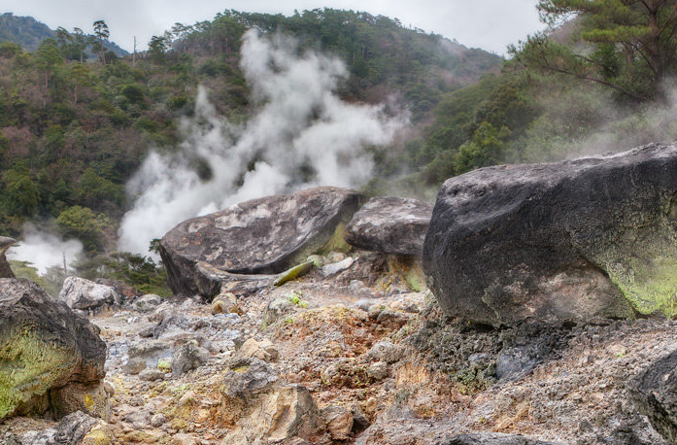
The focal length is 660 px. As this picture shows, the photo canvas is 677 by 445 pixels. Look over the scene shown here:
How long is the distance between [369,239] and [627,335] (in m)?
5.20

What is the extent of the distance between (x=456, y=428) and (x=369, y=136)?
28.6 metres

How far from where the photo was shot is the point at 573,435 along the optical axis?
3.00 meters

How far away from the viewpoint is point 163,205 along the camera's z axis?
1123 inches

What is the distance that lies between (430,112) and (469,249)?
30260 millimetres

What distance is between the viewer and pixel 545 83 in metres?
17.2

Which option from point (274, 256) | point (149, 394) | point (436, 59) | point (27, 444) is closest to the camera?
point (27, 444)

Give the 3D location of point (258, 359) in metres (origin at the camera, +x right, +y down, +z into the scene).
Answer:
(-0.61, 1.05, 4.95)

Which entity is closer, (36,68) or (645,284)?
(645,284)

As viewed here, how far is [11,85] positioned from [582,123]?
2983 cm

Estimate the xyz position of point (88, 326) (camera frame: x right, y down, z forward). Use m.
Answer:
(-1.76, 0.74, 4.46)

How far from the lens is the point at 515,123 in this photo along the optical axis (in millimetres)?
22942

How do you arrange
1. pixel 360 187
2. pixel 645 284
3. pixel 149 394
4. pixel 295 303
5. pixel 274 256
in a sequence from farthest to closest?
pixel 360 187 → pixel 274 256 → pixel 295 303 → pixel 149 394 → pixel 645 284

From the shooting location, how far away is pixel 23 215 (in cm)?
2663

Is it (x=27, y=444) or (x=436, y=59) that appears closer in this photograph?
(x=27, y=444)

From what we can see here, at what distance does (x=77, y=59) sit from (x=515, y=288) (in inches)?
1775

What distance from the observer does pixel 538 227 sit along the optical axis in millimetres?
4560

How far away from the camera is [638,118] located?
49.4 feet

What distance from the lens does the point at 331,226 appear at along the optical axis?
39.5 ft

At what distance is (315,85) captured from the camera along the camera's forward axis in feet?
119

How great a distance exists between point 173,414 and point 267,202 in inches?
347

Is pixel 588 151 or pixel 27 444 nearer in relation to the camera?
pixel 27 444

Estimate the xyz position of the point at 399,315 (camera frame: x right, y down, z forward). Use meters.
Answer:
(0.55, 0.86, 6.14)
